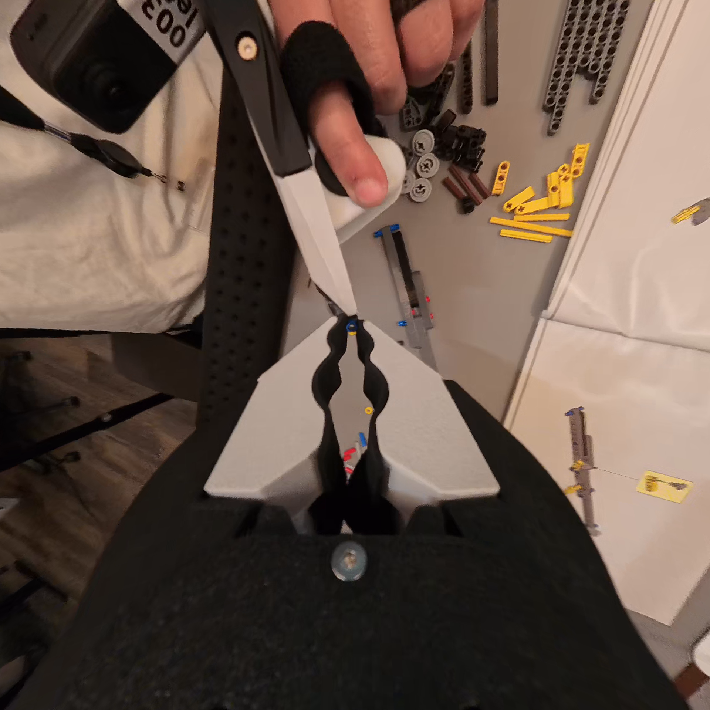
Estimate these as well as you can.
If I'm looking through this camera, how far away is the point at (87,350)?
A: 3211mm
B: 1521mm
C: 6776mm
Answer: B: 1521mm
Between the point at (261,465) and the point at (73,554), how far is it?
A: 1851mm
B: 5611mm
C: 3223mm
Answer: C: 3223mm
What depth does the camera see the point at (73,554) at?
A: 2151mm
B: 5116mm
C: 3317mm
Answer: A: 2151mm
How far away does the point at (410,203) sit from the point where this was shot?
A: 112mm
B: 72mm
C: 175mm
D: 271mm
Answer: D: 271mm
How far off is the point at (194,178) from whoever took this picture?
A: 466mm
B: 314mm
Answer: B: 314mm
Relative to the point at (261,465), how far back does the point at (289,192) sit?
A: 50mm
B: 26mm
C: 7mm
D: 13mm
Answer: A: 50mm
